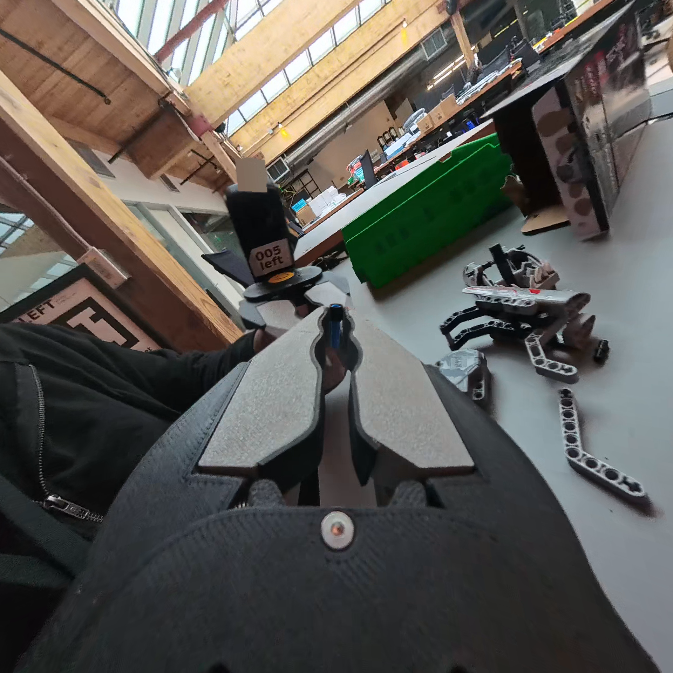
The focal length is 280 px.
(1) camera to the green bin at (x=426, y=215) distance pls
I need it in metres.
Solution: Estimated at 0.447 m.
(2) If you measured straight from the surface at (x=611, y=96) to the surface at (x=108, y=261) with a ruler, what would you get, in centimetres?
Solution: It comes to 108.3 cm.
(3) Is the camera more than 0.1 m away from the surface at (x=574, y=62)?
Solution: Yes
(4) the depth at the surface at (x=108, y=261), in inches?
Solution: 32.2 in from the camera.
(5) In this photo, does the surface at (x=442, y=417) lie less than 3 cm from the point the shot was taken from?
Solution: No
